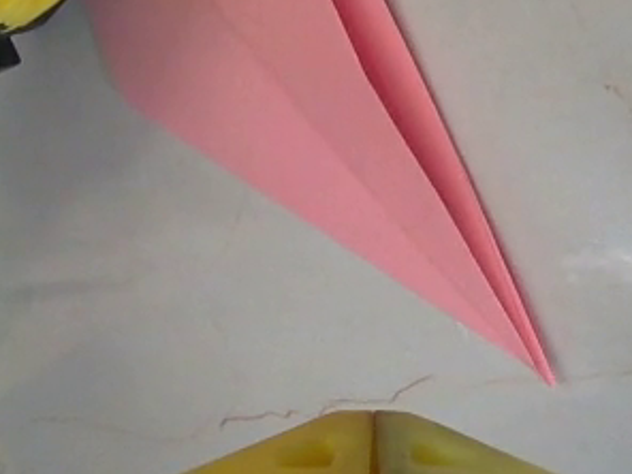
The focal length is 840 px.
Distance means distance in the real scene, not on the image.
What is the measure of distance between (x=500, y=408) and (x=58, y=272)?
0.18 m

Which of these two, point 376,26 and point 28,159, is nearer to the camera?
point 376,26

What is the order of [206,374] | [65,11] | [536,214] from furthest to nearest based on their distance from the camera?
1. [206,374]
2. [65,11]
3. [536,214]

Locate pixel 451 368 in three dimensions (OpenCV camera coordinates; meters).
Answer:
(0.031, 0.030, 0.196)

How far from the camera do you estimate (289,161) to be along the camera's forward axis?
0.665ft

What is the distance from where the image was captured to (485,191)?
0.17m

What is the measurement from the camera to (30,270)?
32.2 cm

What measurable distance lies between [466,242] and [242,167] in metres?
0.07

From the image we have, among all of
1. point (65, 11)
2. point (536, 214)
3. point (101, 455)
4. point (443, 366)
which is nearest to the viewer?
point (536, 214)

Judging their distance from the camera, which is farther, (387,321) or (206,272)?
(206,272)

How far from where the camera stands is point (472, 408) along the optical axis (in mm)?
197

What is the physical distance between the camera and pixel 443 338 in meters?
0.19

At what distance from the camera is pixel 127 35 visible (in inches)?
8.86

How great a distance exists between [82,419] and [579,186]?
9.83 inches

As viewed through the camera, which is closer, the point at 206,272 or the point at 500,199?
the point at 500,199

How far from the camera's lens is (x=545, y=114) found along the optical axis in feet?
0.50

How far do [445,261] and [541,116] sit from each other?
0.141 ft

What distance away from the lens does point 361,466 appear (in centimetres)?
7.9

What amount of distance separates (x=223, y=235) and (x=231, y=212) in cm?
1.0

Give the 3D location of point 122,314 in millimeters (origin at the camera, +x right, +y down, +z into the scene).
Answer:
(-64, 26, 289)

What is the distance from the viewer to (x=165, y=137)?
0.23m

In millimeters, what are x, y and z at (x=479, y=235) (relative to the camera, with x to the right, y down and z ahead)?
(34, 0, 174)

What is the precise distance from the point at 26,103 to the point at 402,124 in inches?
5.98
